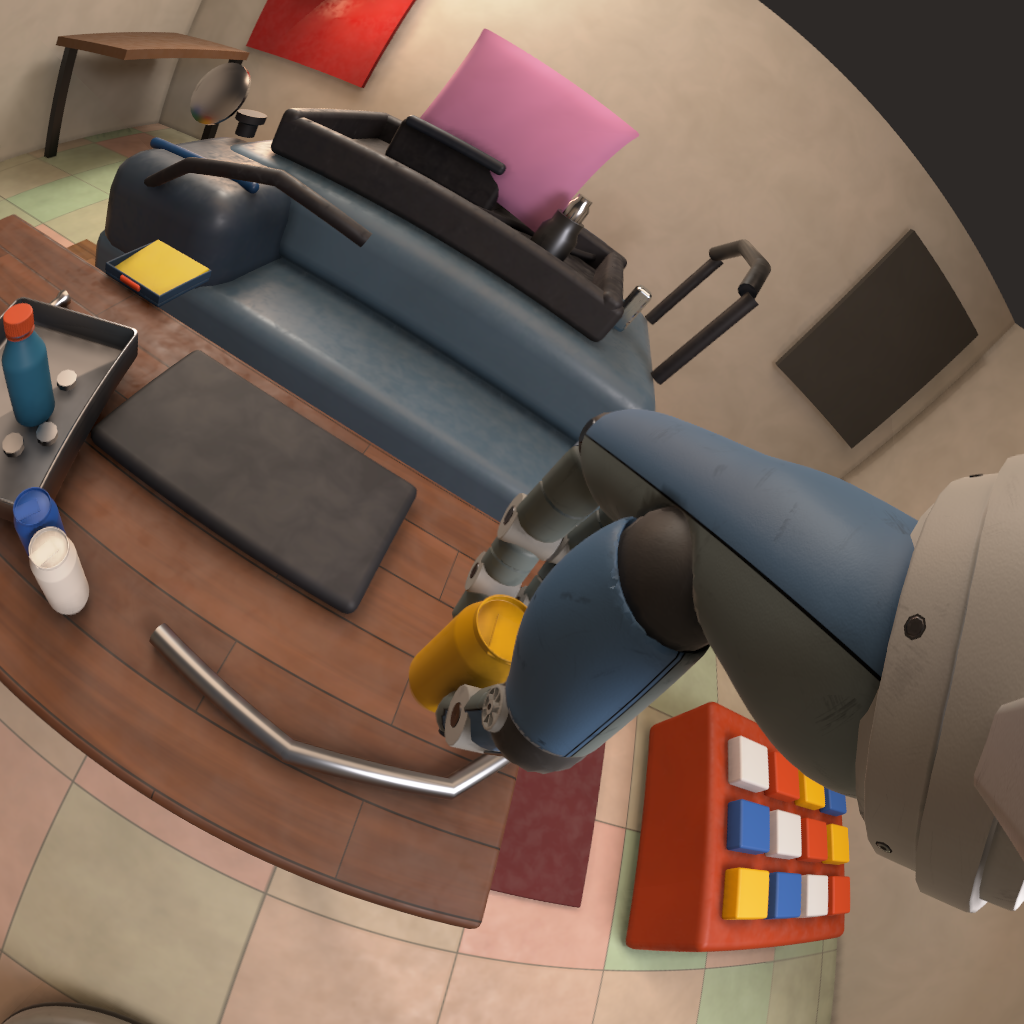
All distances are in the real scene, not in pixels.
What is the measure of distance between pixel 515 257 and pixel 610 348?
1.484 ft

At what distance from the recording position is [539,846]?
45.63 inches

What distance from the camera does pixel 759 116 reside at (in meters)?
1.91

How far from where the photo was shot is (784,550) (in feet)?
0.27

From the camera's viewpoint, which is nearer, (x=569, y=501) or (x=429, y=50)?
(x=569, y=501)

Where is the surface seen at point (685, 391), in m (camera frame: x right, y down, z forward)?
(1.232, -0.855, 3.249)

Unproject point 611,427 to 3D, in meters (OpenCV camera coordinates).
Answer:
(0.036, -0.030, 0.172)

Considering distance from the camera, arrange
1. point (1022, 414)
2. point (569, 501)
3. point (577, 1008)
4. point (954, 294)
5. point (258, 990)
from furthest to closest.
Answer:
1. point (954, 294)
2. point (1022, 414)
3. point (577, 1008)
4. point (258, 990)
5. point (569, 501)

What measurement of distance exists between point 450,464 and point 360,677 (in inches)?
37.61

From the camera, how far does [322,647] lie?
0.44m

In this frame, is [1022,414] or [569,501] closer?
[569,501]

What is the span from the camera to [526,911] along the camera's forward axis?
102.7cm

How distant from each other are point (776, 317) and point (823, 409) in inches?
30.00

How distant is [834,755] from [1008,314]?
171.86 inches

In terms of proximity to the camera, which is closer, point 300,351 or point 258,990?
point 258,990

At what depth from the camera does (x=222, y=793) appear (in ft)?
1.00

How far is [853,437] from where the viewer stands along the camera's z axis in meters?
3.01

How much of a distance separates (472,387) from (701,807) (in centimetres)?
150.3

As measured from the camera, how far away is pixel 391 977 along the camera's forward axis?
756 millimetres

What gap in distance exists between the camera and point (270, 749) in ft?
1.11

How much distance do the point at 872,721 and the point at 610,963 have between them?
5.408 feet

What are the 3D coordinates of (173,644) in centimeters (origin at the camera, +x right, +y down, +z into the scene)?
(-28.5, 11.1, 33.2)

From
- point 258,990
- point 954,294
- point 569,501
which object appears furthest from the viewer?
point 954,294
